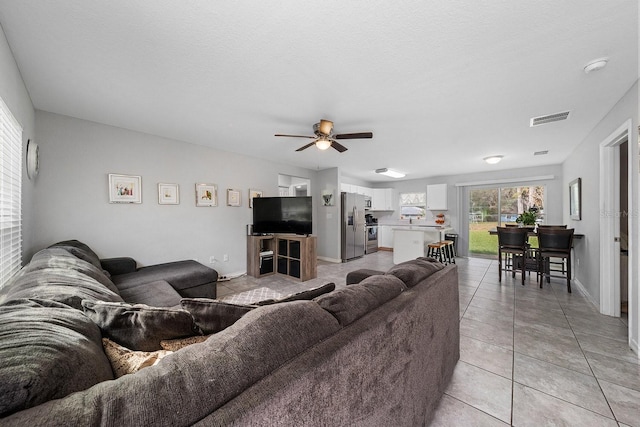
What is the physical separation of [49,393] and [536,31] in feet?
8.83

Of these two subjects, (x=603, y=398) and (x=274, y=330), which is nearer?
(x=274, y=330)

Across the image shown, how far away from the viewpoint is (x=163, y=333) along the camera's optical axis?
2.79ft

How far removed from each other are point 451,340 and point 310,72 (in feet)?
7.73

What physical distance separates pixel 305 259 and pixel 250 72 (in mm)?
3013

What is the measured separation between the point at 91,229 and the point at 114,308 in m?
2.99

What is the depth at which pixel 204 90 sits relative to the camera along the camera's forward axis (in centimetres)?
224

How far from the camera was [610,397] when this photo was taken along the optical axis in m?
1.56

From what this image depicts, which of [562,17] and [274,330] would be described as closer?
[274,330]

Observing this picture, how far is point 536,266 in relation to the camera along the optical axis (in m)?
4.27

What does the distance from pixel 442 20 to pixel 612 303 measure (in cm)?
357

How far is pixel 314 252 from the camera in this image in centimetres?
433

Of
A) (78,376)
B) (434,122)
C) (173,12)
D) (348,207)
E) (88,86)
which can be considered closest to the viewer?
(78,376)

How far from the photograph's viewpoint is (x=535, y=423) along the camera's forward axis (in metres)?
1.39

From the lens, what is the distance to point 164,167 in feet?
11.9

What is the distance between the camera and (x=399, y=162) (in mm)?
5109

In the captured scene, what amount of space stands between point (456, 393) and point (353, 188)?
5712 millimetres

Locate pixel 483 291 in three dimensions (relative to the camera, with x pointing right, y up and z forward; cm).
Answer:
(249, -119, 359)

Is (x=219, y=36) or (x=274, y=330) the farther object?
(x=219, y=36)

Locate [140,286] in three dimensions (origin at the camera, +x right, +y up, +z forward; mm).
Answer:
(-1891, -769, 2480)

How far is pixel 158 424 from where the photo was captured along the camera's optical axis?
44 centimetres

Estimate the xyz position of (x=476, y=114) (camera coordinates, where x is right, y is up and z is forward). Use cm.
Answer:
(180, 114, 271)

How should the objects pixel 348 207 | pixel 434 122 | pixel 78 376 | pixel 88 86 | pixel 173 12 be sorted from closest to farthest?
pixel 78 376 < pixel 173 12 < pixel 88 86 < pixel 434 122 < pixel 348 207
